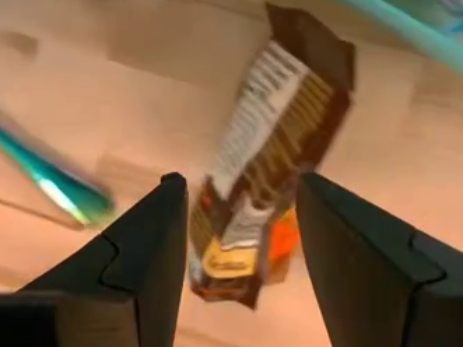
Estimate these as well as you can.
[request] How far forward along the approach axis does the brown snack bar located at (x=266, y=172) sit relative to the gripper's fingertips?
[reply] 4.9 centimetres
